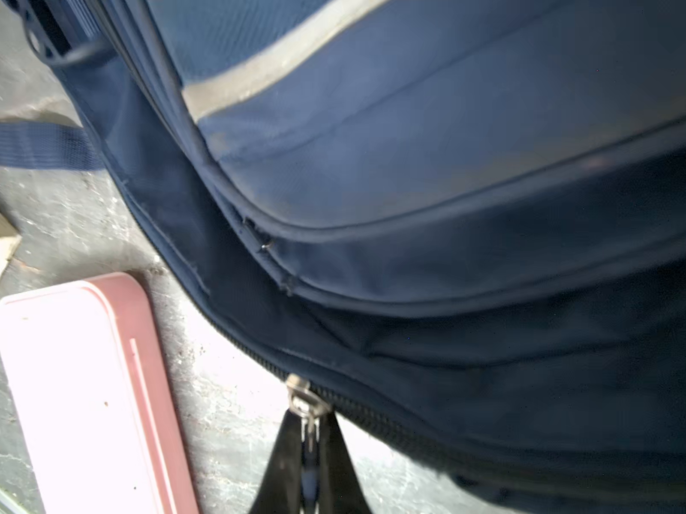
Am I right that the point at x=7, y=428 is closer to the camera than the point at x=420, y=469, or not?
no

From this vantage point, how far off is the point at x=62, y=431, in mm?
144 mm

Find the distance between the point at x=62, y=431 and the point at x=420, y=469. (Unit: mm)
194 mm

what is distance between the point at x=217, y=349 and the point at x=0, y=99
(Unit: mm)
201 mm

